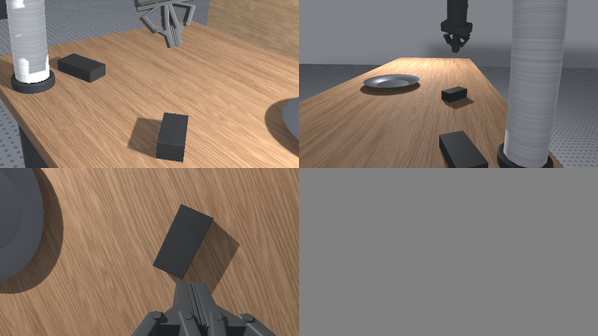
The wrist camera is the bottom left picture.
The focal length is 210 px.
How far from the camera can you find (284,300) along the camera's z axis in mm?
288

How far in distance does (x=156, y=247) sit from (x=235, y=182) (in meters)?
0.134

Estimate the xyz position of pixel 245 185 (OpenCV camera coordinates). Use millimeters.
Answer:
(122, -85, 271)

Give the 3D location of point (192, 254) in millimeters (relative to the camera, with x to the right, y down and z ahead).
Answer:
(54, 3, 264)

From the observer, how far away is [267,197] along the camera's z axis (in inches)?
10.59

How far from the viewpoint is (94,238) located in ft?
1.037

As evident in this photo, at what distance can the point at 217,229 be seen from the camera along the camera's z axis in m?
0.285

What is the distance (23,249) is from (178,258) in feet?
0.801

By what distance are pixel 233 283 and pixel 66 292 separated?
26.1cm

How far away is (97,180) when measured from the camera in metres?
0.300

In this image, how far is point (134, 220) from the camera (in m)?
0.301

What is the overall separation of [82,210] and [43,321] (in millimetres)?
209

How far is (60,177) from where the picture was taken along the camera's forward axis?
1.009ft

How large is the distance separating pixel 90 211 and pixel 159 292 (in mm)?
161

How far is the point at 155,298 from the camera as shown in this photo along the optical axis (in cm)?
31.7

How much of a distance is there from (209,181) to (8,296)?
1.251 ft

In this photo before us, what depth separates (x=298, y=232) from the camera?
27.0 cm

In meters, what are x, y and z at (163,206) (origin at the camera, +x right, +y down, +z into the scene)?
(0.019, -0.063, 0.291)
